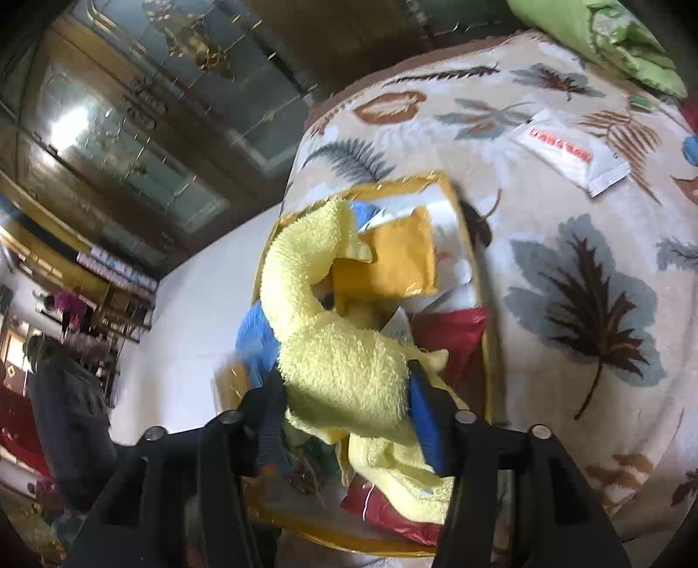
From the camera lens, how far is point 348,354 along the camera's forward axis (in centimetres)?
11.1

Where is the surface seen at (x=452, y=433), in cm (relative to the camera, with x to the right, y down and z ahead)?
(3.3, 4.2, 7.0)

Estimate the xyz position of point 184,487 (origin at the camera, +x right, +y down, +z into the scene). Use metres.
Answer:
(-0.047, 0.056, 0.053)

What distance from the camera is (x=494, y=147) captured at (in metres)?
0.211

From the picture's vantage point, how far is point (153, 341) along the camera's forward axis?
1.566 m

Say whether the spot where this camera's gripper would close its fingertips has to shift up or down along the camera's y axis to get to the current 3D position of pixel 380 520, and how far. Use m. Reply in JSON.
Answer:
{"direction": "down", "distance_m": 0.106}

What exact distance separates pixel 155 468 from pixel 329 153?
1.415 ft

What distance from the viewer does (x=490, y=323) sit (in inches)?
6.70

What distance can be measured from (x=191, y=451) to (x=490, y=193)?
0.891 feet

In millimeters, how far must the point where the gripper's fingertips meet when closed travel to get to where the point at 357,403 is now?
29

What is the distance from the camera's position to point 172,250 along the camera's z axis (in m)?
1.660

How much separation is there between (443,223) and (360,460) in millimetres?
196

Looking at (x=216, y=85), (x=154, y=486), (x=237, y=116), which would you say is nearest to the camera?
(x=154, y=486)

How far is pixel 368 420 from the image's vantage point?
101 millimetres

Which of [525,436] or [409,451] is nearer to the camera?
[525,436]

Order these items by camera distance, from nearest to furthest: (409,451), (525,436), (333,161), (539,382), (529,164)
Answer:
(525,436) < (409,451) < (539,382) < (529,164) < (333,161)

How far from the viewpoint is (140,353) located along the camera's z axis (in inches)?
65.97

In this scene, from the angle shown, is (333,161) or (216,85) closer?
(333,161)

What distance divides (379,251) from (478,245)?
3.68 inches

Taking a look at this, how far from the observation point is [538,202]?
182 millimetres

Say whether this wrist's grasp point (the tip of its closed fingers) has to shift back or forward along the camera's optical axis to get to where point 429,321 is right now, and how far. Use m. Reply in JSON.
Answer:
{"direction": "forward", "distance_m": 0.032}

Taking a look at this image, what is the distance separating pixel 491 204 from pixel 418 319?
0.132 meters

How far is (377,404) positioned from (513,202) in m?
0.208

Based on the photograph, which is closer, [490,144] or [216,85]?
[490,144]

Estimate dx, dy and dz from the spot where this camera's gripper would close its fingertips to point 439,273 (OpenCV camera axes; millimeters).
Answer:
(67, -52, 58)

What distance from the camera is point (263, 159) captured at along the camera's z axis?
1.074 m

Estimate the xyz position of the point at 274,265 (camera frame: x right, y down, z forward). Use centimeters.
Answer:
(-4.0, -1.7, 14.7)
